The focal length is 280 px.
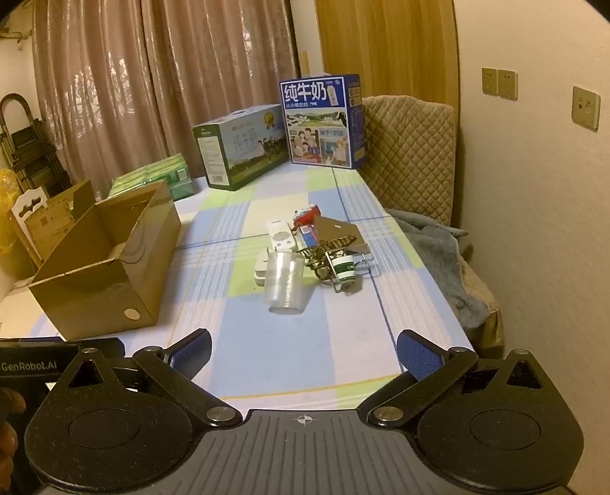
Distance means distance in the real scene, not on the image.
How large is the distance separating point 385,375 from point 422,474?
0.891ft

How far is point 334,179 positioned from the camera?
2.464 feet

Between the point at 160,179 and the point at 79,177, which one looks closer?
the point at 160,179

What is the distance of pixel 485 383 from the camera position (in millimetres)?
71

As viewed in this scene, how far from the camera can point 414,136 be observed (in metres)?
0.836

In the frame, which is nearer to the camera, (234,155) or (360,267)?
(360,267)

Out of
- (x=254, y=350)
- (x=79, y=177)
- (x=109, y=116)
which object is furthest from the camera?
(x=79, y=177)

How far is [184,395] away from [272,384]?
0.258 meters

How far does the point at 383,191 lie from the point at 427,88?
1.393 ft

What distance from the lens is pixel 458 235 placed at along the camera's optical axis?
3.009ft

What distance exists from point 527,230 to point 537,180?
158 millimetres

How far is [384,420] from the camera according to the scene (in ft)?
0.178

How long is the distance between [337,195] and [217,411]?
646 mm

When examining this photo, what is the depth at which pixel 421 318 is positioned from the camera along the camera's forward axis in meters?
0.342

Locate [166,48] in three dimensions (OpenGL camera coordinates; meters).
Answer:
(-0.826, 1.278, -1.174)

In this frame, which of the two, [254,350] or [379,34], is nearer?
[254,350]

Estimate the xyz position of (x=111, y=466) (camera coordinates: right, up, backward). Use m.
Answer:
(-0.036, -0.038, -0.033)

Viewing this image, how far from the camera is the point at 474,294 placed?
2.508ft

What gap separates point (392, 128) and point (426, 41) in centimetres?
37.0

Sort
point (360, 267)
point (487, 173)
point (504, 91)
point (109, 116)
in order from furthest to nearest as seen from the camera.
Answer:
point (109, 116)
point (487, 173)
point (504, 91)
point (360, 267)

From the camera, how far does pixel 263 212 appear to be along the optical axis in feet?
2.122

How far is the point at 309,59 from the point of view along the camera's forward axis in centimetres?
95.5

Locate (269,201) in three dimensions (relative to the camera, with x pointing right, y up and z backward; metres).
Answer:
(-0.088, 0.154, -0.688)
